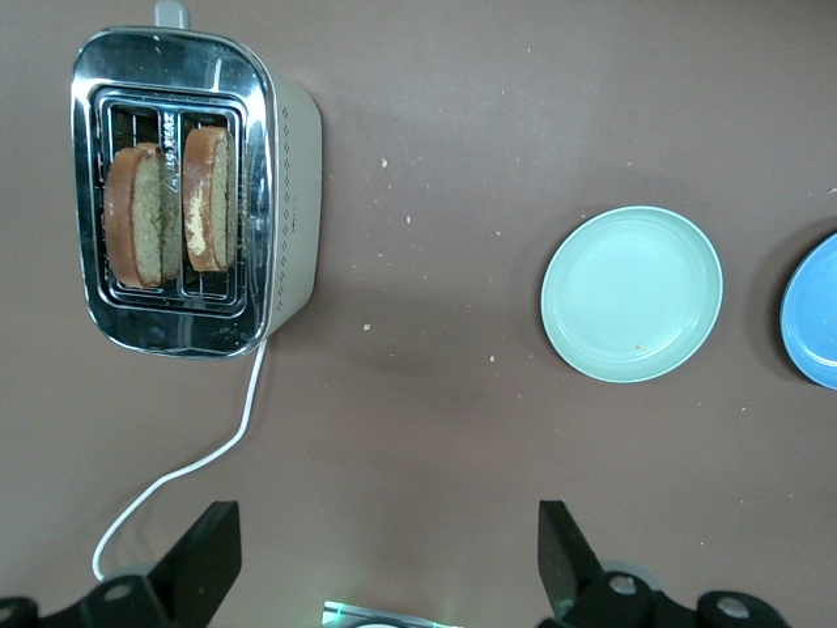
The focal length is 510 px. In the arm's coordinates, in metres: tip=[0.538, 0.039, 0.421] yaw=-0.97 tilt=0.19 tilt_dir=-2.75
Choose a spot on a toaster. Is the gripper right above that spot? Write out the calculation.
Toaster: pixel (149, 84)
Where the gripper would land: (428, 273)
Offset right in the image ≈ -0.191 m
Offset up in the image ≈ 0.174 m
Image right, in the arm's axes = (cos(yaw), sin(yaw)) = (cos(-0.97), sin(-0.97)) = (0.565, -0.825)
Image up, in the arm's axes = (-sin(yaw), cos(yaw)) = (0.825, 0.565)
Move = offset right × image right + offset up × image up = -0.191 × (0.565, -0.825) + 0.174 × (0.825, 0.565) = (0.036, 0.256) m
New position = tip + move = (0.538, 0.039) + (0.036, 0.256) = (0.574, 0.295) m
Distance to move = √(0.036² + 0.256²) = 0.259 m
Lined up (within 0.02 m)? 0.259 ≥ 0.02, so no
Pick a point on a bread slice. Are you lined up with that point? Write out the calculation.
Bread slice: pixel (211, 209)
Where the gripper would land: (428, 273)
Offset right in the image ≈ -0.142 m
Offset up in the image ≈ 0.086 m
Image right, in the arm's axes = (cos(yaw), sin(yaw)) = (cos(-0.97), sin(-0.97)) = (0.565, -0.825)
Image up, in the arm's axes = (-sin(yaw), cos(yaw)) = (0.825, 0.565)
Move = offset right × image right + offset up × image up = -0.142 × (0.565, -0.825) + 0.086 × (0.825, 0.565) = (-0.009, 0.166) m
New position = tip + move = (0.538, 0.039) + (-0.009, 0.166) = (0.529, 0.205) m
Distance to move = √((-0.009)² + 0.166²) = 0.166 m
Lined up (within 0.02 m)? 0.166 ≥ 0.02, so no
